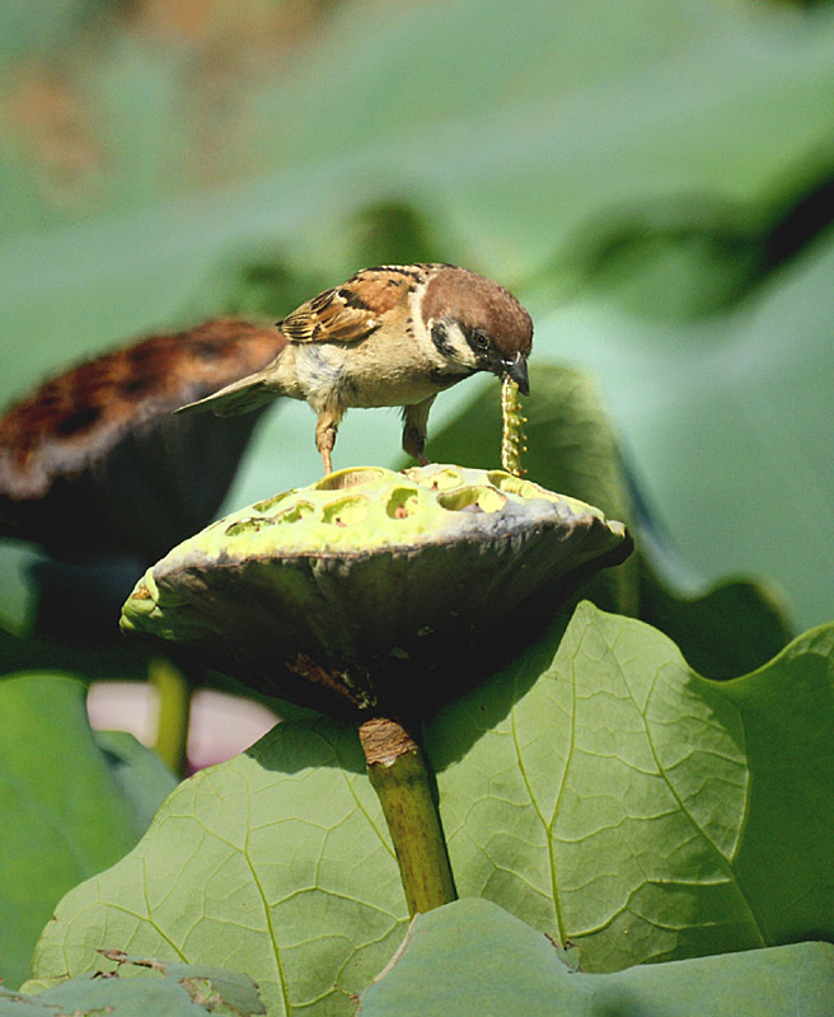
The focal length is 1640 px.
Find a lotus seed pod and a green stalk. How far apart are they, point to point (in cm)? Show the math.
Lotus seed pod: at (374, 584), depth ≈ 46.1 cm
Green stalk: at (408, 814), depth ≈ 48.4 cm
Offset across the image ≈ 7.0 cm
Depth offset = 48.4 - 46.1 = 2.3 cm
Straight-line distance = √(offset across the image² + depth offset²) = √(7.0² + 2.3²) = 7.4 cm
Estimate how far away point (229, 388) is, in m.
0.653
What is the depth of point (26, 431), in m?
0.630
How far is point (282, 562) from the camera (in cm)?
45.8
